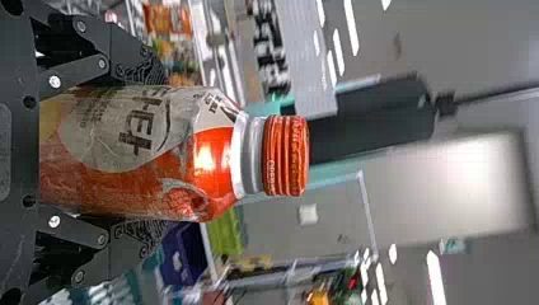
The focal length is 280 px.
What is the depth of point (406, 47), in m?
3.325
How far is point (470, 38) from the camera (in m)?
2.226
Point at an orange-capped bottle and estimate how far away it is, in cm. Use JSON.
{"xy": [155, 151], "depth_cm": 11.7}
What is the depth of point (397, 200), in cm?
201.6
